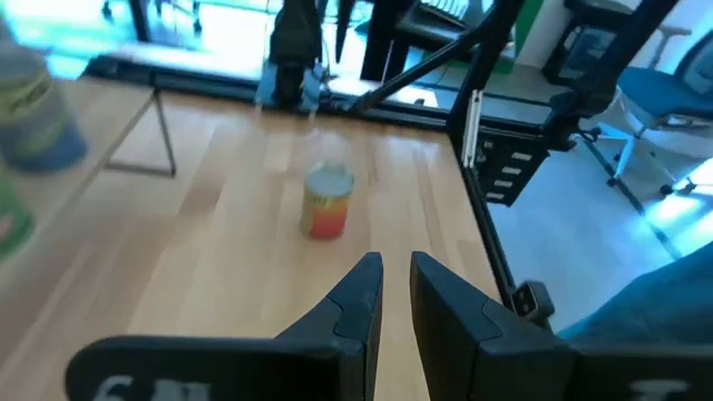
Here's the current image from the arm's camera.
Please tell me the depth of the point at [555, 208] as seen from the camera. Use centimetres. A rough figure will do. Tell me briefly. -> 206 cm.
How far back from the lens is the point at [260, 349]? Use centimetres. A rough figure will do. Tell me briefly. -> About 3 cm from the camera.
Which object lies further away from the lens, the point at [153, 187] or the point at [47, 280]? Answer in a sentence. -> That's the point at [153, 187].
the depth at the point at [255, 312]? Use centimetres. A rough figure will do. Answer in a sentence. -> It's about 44 cm away.
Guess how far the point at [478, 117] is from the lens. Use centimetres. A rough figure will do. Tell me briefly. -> Roughly 73 cm.
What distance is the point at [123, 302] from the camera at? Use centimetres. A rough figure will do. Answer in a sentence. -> It's roughly 42 cm from the lens.
